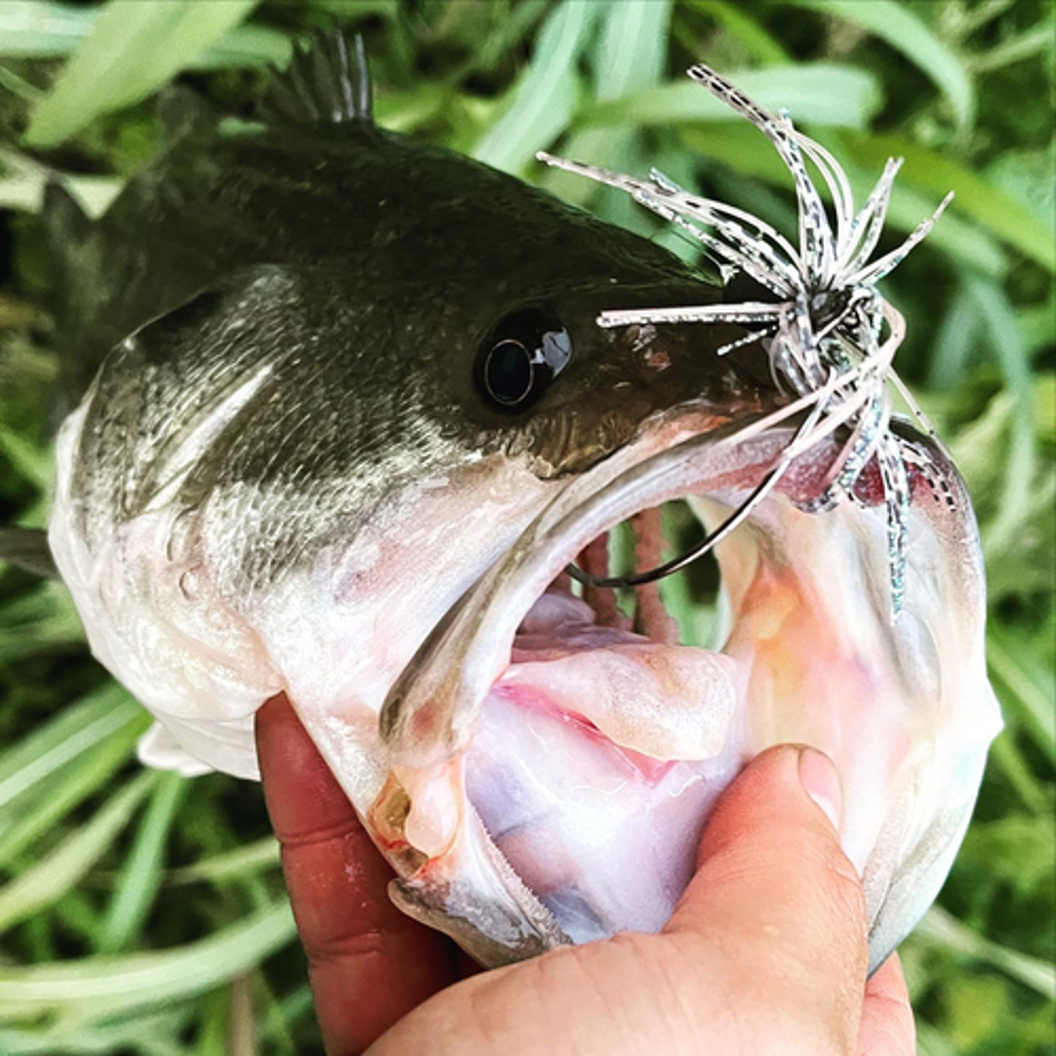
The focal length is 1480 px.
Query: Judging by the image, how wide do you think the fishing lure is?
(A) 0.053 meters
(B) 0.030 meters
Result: (A)
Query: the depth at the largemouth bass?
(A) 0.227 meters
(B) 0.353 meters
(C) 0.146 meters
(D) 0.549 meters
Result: (A)
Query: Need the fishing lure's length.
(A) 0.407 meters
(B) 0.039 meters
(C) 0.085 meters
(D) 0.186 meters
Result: (C)
